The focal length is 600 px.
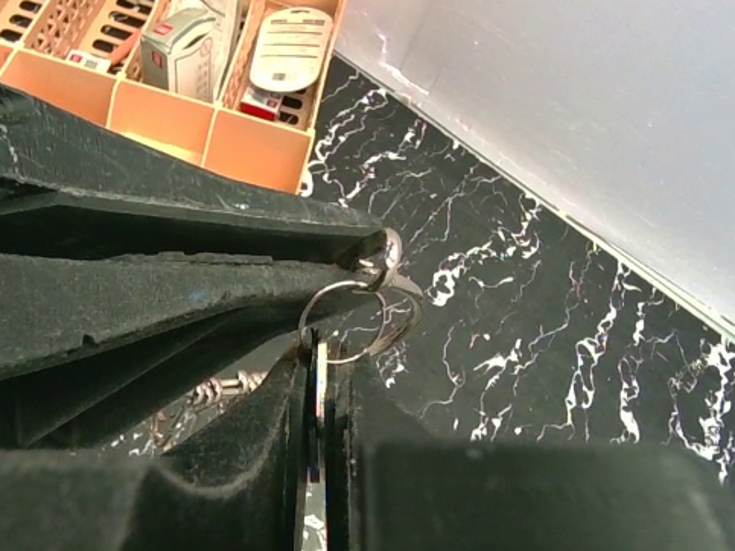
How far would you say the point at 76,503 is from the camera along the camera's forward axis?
0.108 feet

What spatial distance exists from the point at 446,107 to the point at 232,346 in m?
0.61

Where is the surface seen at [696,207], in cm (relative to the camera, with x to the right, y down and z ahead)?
(34.2, -7.0, 62.6)

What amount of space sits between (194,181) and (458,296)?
490mm

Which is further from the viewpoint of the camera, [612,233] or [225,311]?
[612,233]

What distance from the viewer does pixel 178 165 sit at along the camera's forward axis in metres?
0.11

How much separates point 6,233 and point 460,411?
1.528ft

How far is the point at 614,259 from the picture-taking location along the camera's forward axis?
2.193 feet

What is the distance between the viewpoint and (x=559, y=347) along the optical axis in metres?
0.58

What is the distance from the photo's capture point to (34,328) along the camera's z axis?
80 mm

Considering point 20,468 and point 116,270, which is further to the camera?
point 116,270

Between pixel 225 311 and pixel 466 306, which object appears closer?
pixel 225 311

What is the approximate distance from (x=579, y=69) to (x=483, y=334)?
281mm

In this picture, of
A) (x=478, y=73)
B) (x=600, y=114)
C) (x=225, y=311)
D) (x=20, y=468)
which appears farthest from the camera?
(x=478, y=73)

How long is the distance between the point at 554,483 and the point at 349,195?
57.6 cm

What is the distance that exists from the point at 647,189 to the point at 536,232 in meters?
0.12

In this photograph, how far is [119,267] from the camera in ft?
0.30

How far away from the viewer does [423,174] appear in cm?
64.7

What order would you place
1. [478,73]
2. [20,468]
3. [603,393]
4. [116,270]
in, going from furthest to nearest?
[478,73]
[603,393]
[116,270]
[20,468]

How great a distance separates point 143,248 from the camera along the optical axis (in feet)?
0.36

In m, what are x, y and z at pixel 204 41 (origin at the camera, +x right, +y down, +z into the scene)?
(-0.134, -0.192, 0.491)

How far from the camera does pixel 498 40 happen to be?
2.042ft

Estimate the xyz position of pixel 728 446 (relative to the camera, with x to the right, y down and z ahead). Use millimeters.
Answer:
(353, 168, 585)
